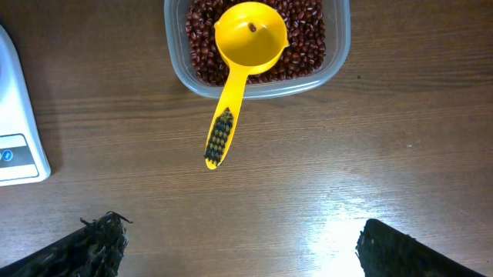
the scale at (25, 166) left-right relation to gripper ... left
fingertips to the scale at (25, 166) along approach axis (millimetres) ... 185
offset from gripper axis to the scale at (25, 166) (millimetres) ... left: 268; down: 85
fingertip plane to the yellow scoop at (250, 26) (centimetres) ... 19.8
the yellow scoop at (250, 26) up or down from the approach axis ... up
